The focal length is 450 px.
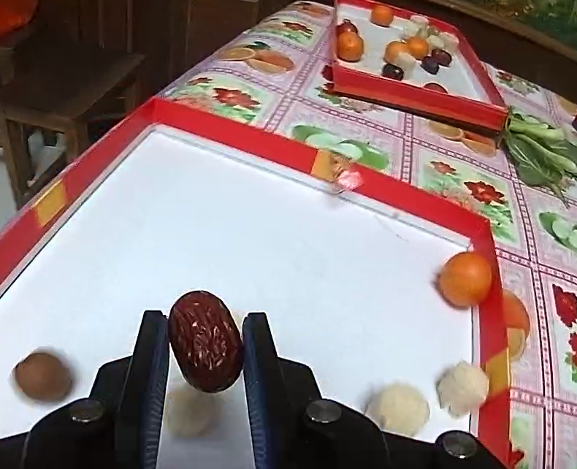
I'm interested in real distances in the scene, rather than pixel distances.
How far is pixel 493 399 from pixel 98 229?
239 mm

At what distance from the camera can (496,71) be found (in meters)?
0.625

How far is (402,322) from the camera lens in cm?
25.2

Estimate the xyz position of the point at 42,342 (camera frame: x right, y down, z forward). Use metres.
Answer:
(-0.113, 0.053, 0.185)

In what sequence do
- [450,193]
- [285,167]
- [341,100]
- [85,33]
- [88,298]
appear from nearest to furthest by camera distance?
1. [88,298]
2. [285,167]
3. [450,193]
4. [341,100]
5. [85,33]

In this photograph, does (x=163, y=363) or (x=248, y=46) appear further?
(x=248, y=46)

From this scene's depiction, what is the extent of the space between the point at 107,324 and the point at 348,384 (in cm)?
12.2

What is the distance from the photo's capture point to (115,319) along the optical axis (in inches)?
8.11

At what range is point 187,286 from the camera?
0.762 ft

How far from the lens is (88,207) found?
0.251 meters

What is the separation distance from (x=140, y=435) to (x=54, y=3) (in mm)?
1492

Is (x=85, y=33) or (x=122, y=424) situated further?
(x=85, y=33)

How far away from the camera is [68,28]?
3.993 feet

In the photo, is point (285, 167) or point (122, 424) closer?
point (122, 424)

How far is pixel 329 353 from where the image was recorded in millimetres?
226

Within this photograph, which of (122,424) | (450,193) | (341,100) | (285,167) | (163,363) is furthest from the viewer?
(341,100)

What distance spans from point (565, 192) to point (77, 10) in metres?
1.387

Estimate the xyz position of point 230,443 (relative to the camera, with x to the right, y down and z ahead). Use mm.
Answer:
(-22, 90, 179)

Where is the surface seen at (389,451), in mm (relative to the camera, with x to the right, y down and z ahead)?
(20, 40, 76)

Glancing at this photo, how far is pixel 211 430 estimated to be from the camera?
0.181 meters

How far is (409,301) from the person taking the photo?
0.870 ft

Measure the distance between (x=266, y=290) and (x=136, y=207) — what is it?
0.309ft

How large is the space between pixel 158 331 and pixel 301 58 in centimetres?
45.1
